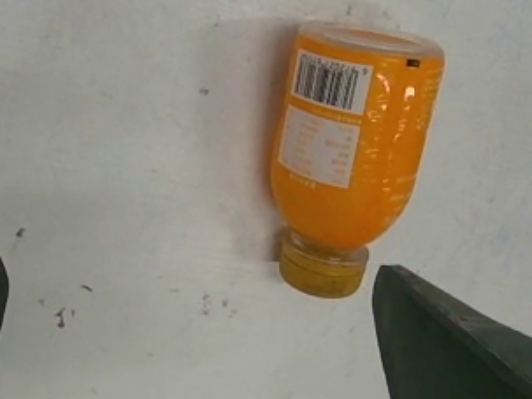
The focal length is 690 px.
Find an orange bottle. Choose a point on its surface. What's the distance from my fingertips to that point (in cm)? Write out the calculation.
Where the fingertips would meet: pixel (185, 277), depth ≈ 14.9 cm
Orange bottle: pixel (362, 88), depth ≈ 26.6 cm
Forward = object depth - fingertip depth = 26.6 - 14.9 = 11.7 cm
Right of the fingertips ≈ 6.4 cm
Down from the fingertips ≈ -5.9 cm
Straight-line distance = √(forward² + right² + down²) = √(11.7² + 6.4² + (-5.9)²) = 14.6 cm
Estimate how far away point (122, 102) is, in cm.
27.9
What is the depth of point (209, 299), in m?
0.325
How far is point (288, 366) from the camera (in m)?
0.362
